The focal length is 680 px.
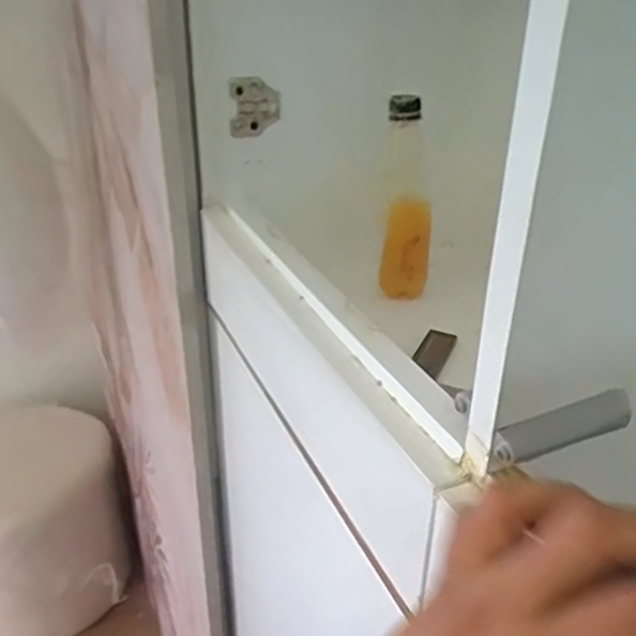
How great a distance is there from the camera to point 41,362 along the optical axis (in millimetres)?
1523

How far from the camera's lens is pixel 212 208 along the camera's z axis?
0.678 m

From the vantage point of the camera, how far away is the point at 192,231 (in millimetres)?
687

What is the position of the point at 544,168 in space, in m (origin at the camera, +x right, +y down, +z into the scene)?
(0.086, -0.057, 0.256)

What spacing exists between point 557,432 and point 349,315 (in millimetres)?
186

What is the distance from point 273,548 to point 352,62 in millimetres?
621

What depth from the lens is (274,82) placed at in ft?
2.066

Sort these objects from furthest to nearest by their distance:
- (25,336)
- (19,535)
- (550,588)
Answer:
(19,535), (25,336), (550,588)

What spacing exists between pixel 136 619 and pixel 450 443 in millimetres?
1617

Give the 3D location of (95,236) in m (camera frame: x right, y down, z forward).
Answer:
(-0.419, -0.155, 1.275)

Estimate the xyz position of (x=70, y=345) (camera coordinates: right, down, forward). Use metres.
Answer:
(-0.559, 0.062, 1.524)

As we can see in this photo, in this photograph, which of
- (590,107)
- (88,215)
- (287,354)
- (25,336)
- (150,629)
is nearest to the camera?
(590,107)

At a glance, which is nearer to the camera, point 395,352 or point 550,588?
point 550,588

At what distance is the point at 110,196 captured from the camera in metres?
1.138

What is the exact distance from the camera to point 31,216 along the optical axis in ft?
3.862

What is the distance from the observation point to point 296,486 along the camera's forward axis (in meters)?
0.878

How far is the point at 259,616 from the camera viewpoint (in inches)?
36.50

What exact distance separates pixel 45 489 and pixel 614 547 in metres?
1.598

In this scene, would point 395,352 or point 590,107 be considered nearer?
point 590,107

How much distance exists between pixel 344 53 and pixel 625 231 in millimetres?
389

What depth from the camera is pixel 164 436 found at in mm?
1183

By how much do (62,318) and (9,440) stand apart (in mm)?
433

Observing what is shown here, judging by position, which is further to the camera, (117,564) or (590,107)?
(117,564)
